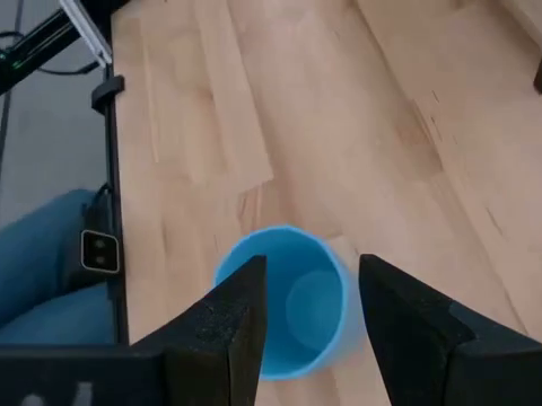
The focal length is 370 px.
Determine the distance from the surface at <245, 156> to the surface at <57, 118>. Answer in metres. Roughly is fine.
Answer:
roughly 2.26 metres
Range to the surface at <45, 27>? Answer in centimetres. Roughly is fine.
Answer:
roughly 63 centimetres
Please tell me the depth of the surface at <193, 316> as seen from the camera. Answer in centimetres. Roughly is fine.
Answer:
roughly 7 centimetres
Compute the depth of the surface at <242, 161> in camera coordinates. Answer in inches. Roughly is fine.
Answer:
roughly 15 inches
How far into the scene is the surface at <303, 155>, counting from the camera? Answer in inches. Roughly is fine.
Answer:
roughly 14 inches
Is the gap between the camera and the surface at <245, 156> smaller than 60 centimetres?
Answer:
yes
